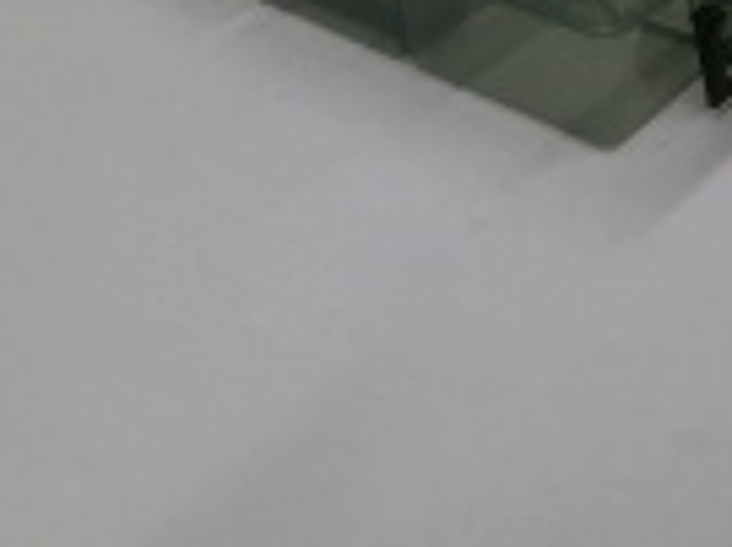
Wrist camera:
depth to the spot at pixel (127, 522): 20 centimetres.
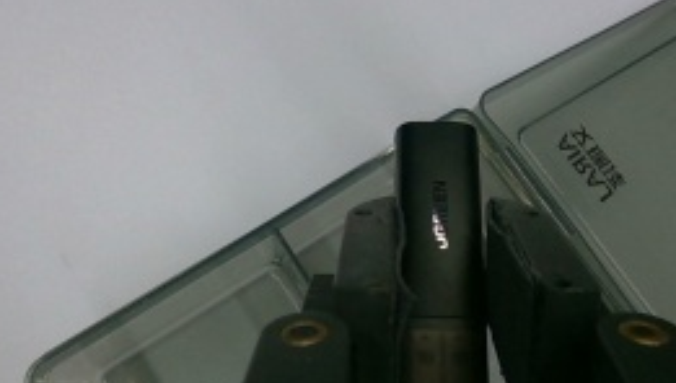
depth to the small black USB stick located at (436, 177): 10 centimetres.
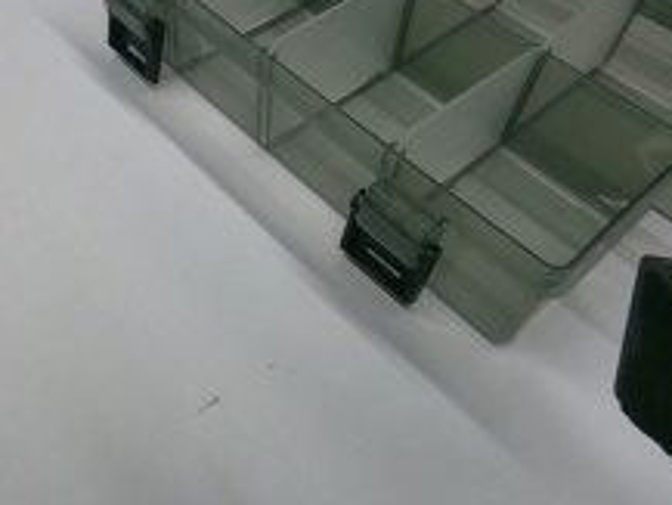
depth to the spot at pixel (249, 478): 16 centimetres.
